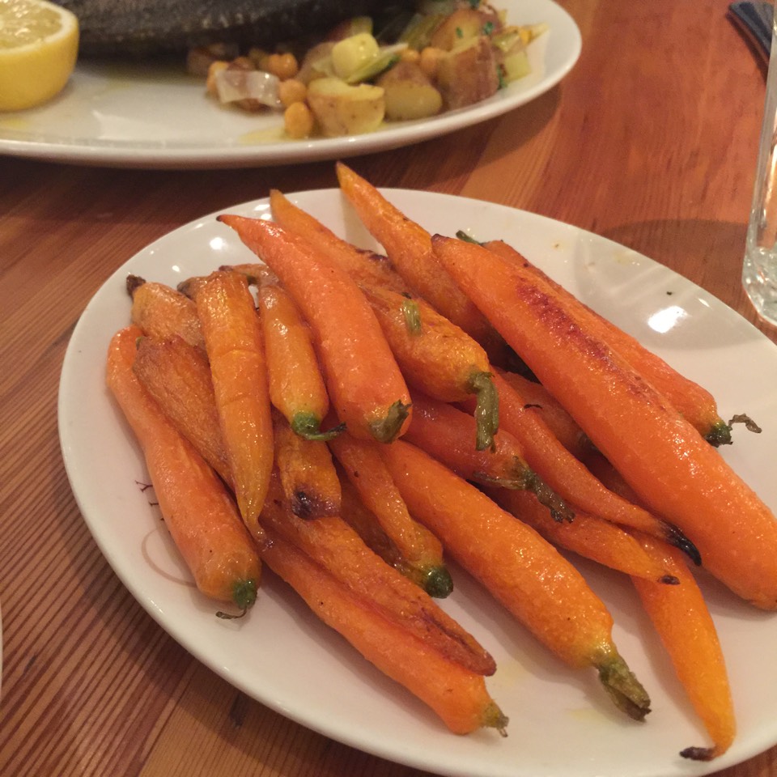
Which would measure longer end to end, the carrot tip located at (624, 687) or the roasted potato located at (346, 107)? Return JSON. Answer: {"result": "roasted potato"}
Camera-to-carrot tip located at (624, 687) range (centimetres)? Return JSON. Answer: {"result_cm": 28.1}
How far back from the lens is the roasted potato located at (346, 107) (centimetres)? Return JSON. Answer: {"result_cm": 53.3}
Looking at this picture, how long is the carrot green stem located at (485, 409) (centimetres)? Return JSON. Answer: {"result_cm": 2.2}
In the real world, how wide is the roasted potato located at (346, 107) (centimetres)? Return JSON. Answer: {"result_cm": 2.6}
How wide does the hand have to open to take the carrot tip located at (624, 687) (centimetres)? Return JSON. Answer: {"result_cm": 0.8}
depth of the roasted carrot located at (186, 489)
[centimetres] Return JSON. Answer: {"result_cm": 32.3}
